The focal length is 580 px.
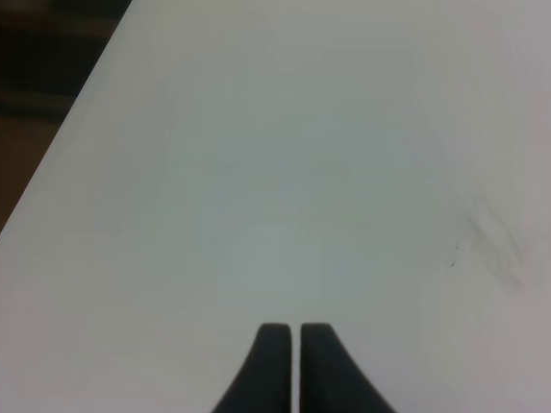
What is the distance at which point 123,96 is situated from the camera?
483 millimetres

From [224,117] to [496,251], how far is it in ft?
0.748

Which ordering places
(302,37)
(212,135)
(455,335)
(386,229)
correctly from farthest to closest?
(302,37), (212,135), (386,229), (455,335)

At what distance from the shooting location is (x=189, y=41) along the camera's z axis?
20.26 inches

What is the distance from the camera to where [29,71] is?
1446 mm

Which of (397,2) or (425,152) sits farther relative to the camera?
(397,2)

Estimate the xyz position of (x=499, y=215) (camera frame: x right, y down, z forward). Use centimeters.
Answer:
(15.9, 0.6, 41.3)

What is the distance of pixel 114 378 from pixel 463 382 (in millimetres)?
212

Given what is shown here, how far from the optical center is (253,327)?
37.6 centimetres

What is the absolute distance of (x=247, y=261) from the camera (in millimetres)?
400

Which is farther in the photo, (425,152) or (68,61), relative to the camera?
(68,61)

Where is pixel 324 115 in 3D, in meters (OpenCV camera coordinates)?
(0.039, -0.073, 0.466)

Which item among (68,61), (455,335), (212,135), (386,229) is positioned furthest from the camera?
(68,61)

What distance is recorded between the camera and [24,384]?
0.362 m

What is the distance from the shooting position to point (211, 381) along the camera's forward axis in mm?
359

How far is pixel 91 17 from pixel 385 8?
107.8 centimetres

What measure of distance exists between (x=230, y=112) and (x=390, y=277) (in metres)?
0.186

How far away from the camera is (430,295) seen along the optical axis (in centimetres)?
38.3

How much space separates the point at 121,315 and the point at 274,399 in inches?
12.38

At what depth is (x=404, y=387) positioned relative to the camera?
353 millimetres

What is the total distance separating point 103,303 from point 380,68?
289mm

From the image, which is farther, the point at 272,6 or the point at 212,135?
the point at 272,6

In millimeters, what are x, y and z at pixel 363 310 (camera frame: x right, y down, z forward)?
(57, 68, 379)
